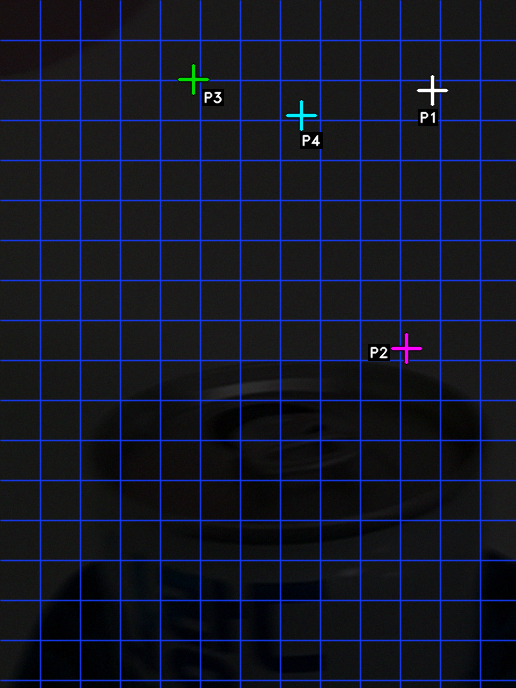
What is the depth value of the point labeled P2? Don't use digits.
Two hundred twenty-eight millimetres.

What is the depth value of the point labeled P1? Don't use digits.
Two hundred fifty-five millimetres.

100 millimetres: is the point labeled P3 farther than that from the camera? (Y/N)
Y.

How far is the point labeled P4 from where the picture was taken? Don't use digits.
Two hundred fifty-five millimetres.

